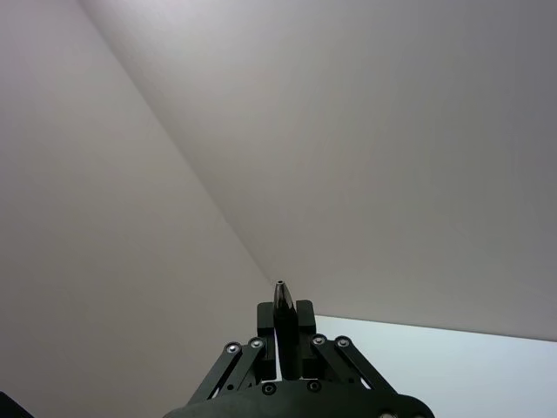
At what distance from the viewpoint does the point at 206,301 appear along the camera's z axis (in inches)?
34.26

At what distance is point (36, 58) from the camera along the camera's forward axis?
74.8 centimetres

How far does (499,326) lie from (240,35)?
0.556 metres

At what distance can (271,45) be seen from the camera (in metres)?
0.473

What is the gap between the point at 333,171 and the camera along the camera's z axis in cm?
52.7

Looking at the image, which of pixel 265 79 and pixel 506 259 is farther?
pixel 265 79

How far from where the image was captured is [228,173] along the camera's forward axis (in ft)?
2.492

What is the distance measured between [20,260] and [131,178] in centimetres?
27.9

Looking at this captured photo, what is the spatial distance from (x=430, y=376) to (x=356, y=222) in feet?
0.818

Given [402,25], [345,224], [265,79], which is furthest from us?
[345,224]

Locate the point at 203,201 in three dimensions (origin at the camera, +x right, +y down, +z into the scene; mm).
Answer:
(-195, -20, 900)

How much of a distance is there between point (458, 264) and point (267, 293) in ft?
1.927

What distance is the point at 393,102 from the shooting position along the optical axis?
394 millimetres

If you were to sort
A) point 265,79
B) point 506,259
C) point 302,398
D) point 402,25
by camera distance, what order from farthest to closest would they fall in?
1. point 265,79
2. point 506,259
3. point 402,25
4. point 302,398

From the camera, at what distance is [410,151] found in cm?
41.6

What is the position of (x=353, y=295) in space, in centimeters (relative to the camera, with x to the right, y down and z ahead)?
(15.2, 17.2, 68.3)

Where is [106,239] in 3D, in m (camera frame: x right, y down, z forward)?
(-0.386, 0.069, 0.771)

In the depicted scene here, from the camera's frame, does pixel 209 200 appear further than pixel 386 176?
Yes

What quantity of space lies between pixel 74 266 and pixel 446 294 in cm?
72.6

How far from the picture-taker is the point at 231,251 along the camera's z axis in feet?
3.026

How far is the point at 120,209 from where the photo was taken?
2.607 ft

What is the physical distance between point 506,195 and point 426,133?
10.6 centimetres

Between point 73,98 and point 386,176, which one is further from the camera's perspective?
point 73,98
